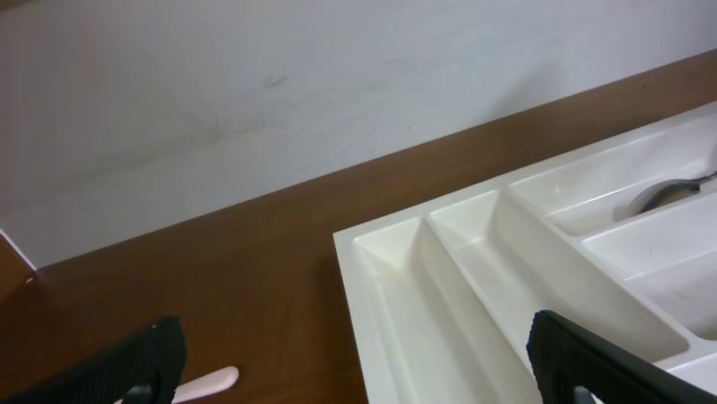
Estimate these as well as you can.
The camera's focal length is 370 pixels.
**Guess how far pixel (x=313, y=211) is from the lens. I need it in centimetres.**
About 52.4 centimetres

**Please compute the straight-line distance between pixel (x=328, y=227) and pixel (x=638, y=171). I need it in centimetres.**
About 35.2 centimetres

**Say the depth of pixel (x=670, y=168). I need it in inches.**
About 14.9 inches

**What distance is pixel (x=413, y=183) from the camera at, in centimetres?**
About 51.0 centimetres

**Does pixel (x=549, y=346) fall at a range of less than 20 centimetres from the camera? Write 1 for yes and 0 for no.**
1

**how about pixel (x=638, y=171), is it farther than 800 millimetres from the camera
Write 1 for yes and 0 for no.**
0

